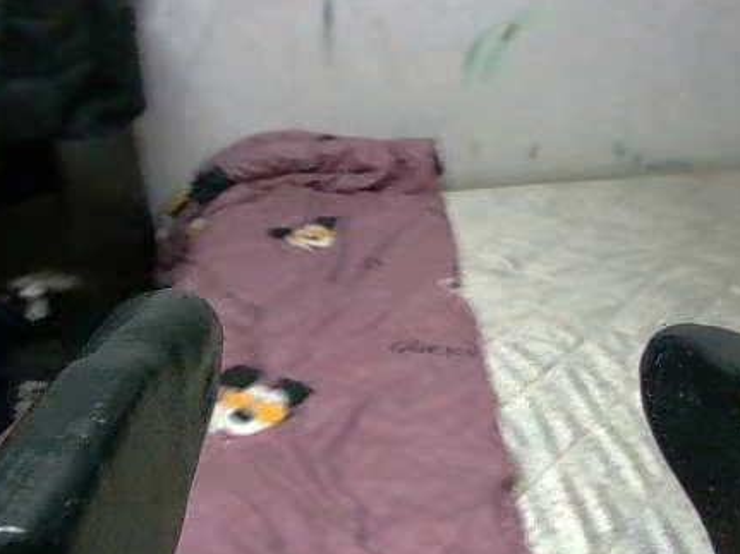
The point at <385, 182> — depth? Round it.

1.3 m from the camera.

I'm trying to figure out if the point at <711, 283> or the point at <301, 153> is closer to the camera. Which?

The point at <711, 283> is the nearer one.

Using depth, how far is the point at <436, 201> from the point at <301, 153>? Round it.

About 0.3 m apart.

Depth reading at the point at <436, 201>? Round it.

The camera is 1.3 m from the point at <436, 201>.

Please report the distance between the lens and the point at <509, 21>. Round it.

1.3 m or so.

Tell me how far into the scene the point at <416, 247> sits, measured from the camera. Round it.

It's about 1.1 m away.

